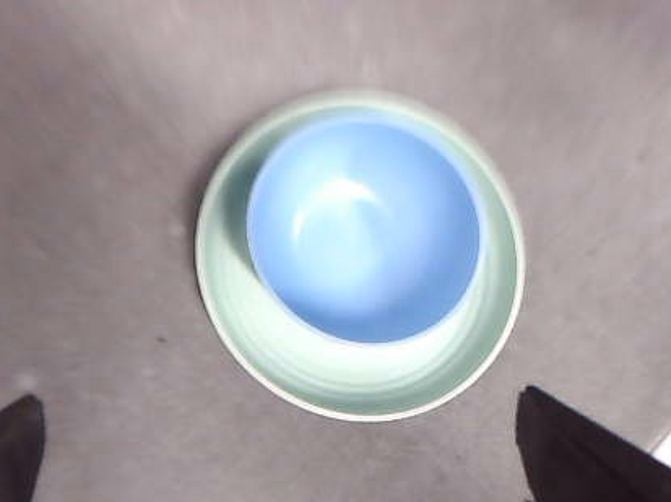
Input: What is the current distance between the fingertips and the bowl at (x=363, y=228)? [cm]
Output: roughly 34.6 centimeters
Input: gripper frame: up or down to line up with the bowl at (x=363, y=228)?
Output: down
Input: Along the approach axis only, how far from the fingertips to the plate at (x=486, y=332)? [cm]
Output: roughly 30.6 centimeters
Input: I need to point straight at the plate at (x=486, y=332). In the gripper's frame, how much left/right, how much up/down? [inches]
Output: right 4.9 inches, down 5.8 inches
